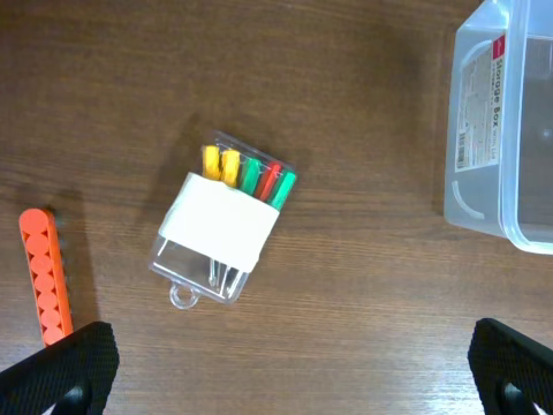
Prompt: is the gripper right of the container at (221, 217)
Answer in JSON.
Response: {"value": true}

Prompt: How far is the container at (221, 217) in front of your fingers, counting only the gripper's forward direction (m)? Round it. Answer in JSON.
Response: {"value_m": 0.16}

